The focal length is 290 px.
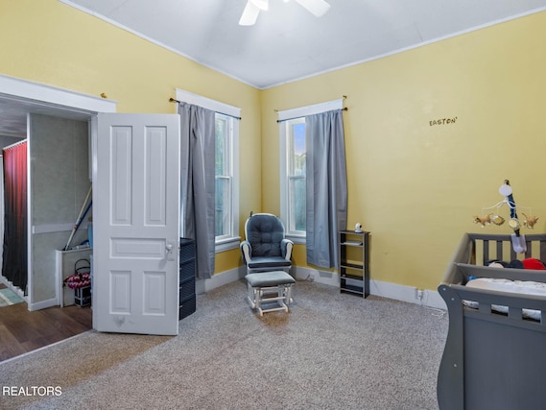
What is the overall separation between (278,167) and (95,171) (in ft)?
8.29

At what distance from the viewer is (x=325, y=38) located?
10.4 feet

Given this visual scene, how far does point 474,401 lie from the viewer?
115cm

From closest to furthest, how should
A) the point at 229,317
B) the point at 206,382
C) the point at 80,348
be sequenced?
the point at 206,382 → the point at 80,348 → the point at 229,317

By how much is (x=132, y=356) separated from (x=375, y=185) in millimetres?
3141

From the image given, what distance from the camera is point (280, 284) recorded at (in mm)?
3163

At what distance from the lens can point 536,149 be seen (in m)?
2.65

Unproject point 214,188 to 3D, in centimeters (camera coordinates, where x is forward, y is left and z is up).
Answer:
(387, 78, 22)

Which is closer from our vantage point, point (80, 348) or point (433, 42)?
point (80, 348)

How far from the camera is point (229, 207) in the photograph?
171 inches

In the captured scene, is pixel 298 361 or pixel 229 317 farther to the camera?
pixel 229 317

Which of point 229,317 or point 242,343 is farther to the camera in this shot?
point 229,317

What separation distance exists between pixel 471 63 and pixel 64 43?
155 inches

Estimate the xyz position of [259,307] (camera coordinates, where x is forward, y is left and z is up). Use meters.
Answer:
(3.15, 0.14, -1.13)

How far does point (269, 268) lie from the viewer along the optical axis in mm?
3593

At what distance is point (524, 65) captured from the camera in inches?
106

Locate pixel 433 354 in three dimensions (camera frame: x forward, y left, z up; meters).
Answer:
(2.27, -1.30, -1.21)

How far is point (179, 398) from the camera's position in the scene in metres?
1.85

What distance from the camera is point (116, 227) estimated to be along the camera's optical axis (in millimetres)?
2722

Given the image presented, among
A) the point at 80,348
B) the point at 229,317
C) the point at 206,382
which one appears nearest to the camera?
the point at 206,382

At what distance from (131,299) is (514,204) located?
3676 mm

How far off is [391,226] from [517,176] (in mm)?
1341

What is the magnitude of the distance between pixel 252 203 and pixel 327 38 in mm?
2515
